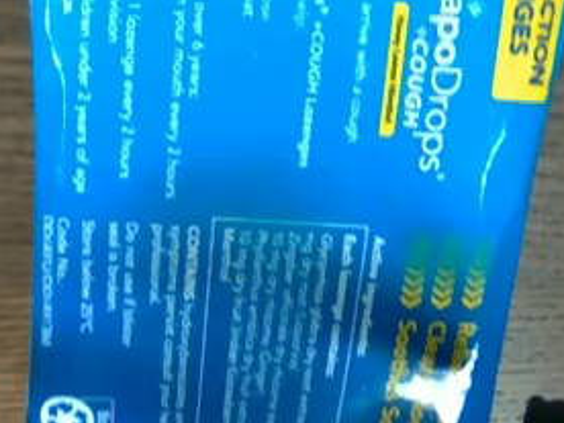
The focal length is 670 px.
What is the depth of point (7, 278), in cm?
13.4
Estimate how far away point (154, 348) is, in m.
0.106
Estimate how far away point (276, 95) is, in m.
0.098
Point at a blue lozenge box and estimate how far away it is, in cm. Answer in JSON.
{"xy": [285, 186], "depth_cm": 10.1}
